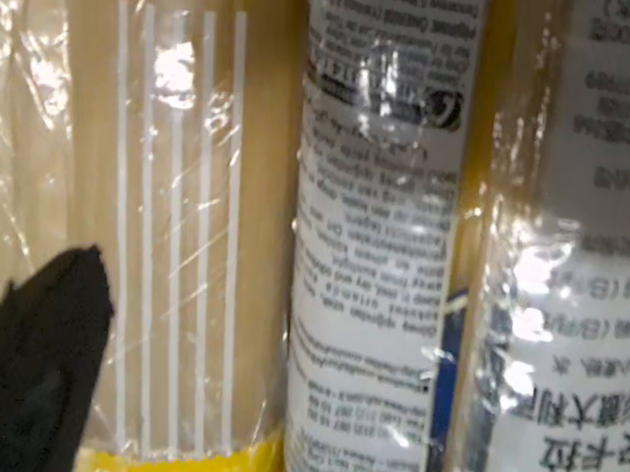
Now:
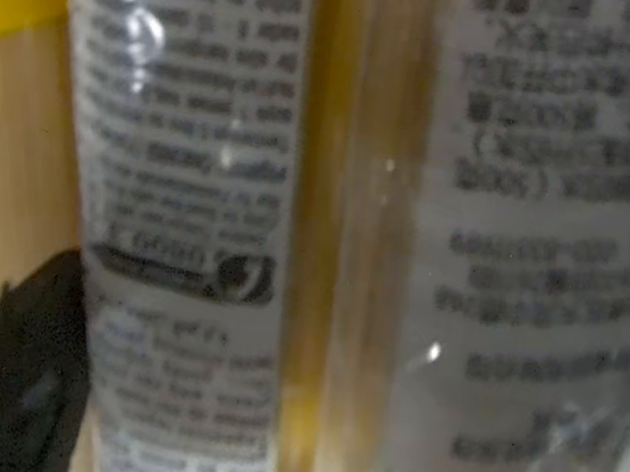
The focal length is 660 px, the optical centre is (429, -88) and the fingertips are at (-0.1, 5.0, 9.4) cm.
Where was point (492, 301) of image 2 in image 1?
[614, 125]
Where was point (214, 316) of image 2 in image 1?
[420, 138]
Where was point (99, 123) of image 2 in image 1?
out of view
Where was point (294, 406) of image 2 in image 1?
[470, 211]
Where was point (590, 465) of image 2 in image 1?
out of view
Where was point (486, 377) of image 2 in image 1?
[608, 185]
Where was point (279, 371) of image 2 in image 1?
[460, 184]
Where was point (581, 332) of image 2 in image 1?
out of view
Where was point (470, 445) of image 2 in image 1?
[595, 240]
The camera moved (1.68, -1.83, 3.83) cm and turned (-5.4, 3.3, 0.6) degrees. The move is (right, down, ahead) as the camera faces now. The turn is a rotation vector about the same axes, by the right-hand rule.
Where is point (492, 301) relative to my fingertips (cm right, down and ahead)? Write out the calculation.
In image 1: (614, 125)
Lens distortion: small
Without the rotation = (614, 125) rotated by (5.4, -3.3, -0.6) degrees = (571, 54)
Disparity in y = 54 − 301 = -247 px
Pixels from centre = 54 − (-88) = 142 px
Depth = (focal length × move down − pixels from centre × move ahead) / disparity = (660 × (-1.83) − 142 × 3.83) / (-247) = (-1207.8 − 543.86) / (-247) = -1751.66 / (-247) = 7.1 cm
Right of the camera ≈ 0.7 cm
Down from the camera ≈ 3.9 cm
Offset = (right, down, depth) − fingertips = (0.7, 3.9, 7.1) − (-0.1, 5.0, 9.4) = (0.8, -1.1, -2.3) cm
If I closed now, would that point be between the fingertips? no
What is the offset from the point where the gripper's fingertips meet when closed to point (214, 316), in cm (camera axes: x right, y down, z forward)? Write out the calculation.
In image 1: (420, 138)
Lens distortion: small
Without the rotation = (420, 138) rotated by (5.4, -3.3, -0.6) degrees = (385, 71)
Disparity in y = 71 − 316 = -245 px
Pixels from centre = 71 − (-88) = 159 px
Depth = (focal length × move down − pixels from centre × move ahead) / disparity = (660 × (-1.83) − 159 × 3.83) / (-245) = (-1207.8 − 608.97) / (-245) = -1816.77 / (-245) = 7.4 cm
Right of the camera ≈ -2.4 cm
Down from the camera ≈ 4.3 cm
Offset = (right, down, depth) − fingertips = (-2.4, 4.3, 7.4) − (-0.1, 5.0, 9.4) = (-2.3, -0.7, -2.0) cm
If I closed now, would that point be between the fingertips? maybe
